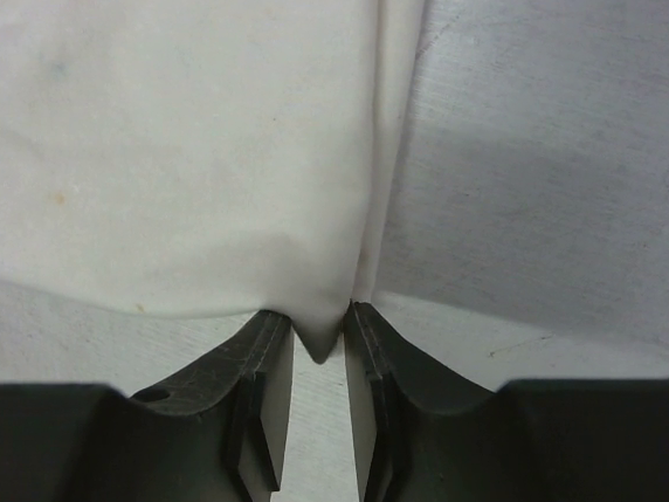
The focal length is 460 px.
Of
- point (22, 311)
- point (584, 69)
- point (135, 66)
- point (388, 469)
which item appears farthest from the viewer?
point (22, 311)

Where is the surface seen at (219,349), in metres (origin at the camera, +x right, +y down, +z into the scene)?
(-0.024, 0.021, 0.096)

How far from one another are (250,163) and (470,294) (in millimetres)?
82

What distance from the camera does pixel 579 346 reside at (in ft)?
0.494

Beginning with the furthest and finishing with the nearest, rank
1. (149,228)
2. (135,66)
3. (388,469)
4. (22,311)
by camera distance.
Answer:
(22,311)
(149,228)
(135,66)
(388,469)

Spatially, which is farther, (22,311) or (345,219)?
(22,311)

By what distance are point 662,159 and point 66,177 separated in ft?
0.602

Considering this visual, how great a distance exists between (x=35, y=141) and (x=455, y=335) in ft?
0.538

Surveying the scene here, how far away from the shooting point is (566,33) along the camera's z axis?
109 mm

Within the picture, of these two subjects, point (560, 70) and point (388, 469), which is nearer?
point (388, 469)

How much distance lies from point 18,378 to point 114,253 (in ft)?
0.595

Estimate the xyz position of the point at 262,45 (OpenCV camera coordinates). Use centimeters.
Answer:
(-1.8, -5.3, 11.9)

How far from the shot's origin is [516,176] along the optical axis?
12.9 centimetres

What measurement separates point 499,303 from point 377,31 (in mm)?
92

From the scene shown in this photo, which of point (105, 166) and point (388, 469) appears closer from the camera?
point (388, 469)

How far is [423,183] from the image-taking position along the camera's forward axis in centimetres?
13.8

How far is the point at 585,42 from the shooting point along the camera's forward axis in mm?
109

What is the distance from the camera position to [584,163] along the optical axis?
0.123 m

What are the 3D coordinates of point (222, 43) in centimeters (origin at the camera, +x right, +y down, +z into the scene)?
(-3.0, -5.6, 12.3)

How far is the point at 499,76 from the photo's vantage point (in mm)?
118

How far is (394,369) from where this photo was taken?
85 millimetres

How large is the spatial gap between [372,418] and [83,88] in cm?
13.6

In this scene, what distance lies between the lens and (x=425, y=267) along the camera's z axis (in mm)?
153
